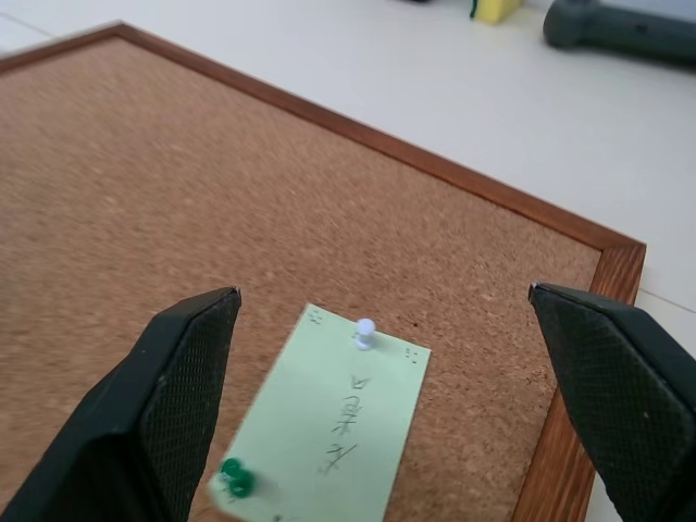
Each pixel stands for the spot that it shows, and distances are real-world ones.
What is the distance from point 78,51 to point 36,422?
10.98 inches

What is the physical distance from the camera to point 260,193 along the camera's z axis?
0.22 m

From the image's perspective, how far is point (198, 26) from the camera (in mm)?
377

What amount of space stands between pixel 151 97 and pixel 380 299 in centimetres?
20.4

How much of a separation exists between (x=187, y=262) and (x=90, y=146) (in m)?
0.11

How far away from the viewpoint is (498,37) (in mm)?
421

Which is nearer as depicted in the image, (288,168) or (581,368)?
(581,368)

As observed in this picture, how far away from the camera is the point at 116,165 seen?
22.1cm

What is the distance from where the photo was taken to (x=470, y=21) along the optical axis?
0.45m

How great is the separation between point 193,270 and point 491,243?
0.14 m

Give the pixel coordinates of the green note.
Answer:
(332, 418)

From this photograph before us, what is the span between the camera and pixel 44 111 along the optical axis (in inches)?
9.82

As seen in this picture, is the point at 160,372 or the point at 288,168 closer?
the point at 160,372

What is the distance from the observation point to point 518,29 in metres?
0.44

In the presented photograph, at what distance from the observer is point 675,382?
0.200ft

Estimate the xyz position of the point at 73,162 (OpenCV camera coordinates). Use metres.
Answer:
(-0.139, -0.052, 0.220)

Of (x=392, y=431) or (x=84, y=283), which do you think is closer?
(x=392, y=431)

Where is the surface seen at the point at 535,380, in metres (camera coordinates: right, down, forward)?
(0.072, 0.044, 0.159)
